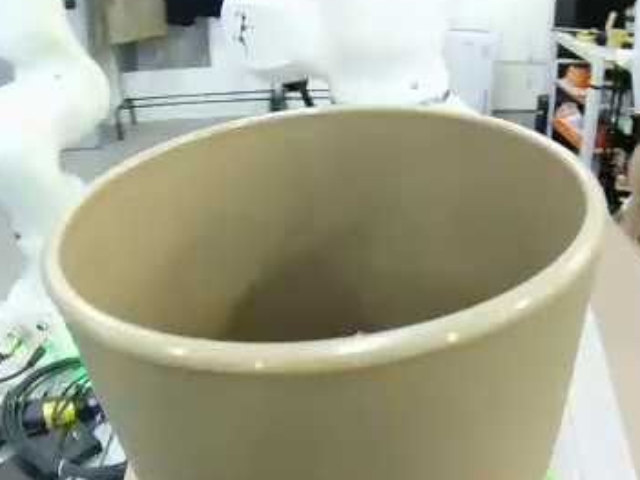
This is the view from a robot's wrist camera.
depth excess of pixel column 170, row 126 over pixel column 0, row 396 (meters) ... 3.4
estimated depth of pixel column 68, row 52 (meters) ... 0.7
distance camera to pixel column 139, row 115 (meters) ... 4.3
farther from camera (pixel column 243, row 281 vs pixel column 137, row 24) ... pixel column 137, row 24
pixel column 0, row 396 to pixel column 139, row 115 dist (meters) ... 3.8
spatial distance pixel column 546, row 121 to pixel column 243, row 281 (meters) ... 3.6
